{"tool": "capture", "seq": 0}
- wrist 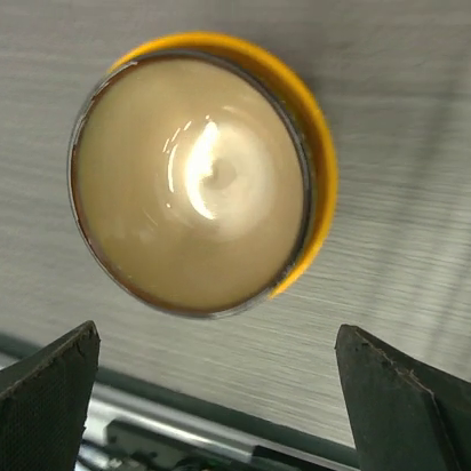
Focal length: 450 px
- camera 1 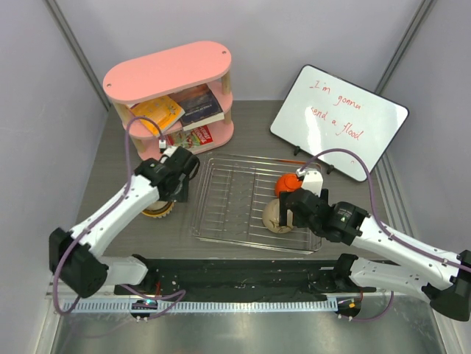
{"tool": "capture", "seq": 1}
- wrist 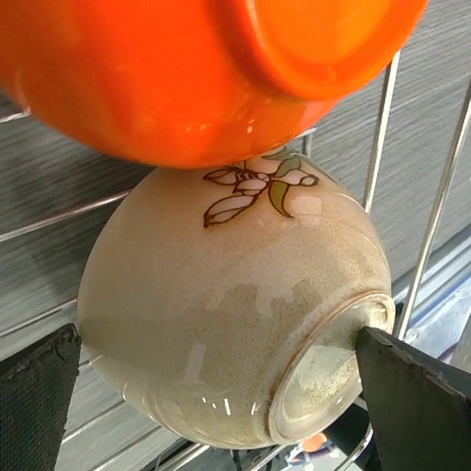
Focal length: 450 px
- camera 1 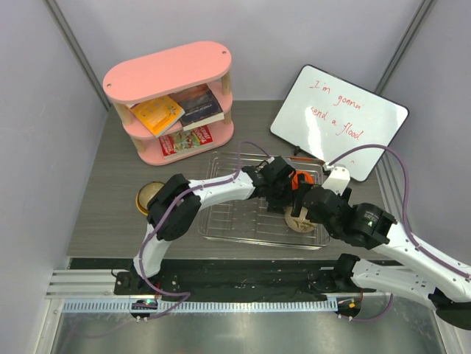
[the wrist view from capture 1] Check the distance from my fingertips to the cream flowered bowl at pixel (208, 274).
It's 3.7 centimeters.
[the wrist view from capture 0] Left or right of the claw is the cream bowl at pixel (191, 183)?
My answer: left.
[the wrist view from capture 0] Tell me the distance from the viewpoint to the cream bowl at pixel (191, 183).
About 21.7 centimeters.
